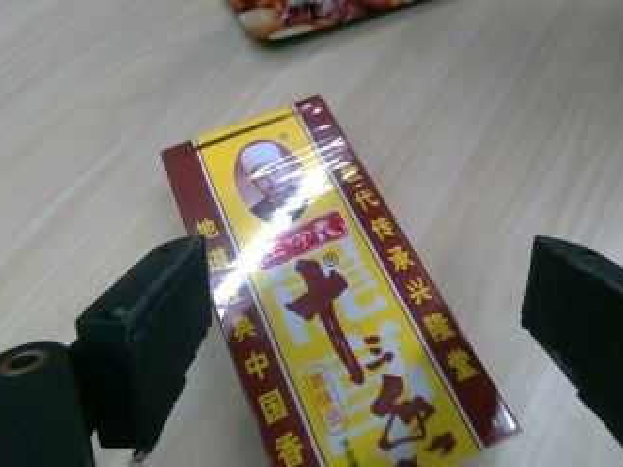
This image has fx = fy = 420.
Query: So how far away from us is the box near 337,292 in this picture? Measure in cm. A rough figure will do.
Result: 12
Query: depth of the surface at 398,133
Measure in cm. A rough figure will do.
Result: 17
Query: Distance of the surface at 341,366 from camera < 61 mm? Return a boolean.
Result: False
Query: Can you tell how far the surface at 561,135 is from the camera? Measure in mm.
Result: 166
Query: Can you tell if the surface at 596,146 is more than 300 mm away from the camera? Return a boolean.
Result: False
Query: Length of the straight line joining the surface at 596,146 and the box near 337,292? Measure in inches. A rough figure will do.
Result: 5
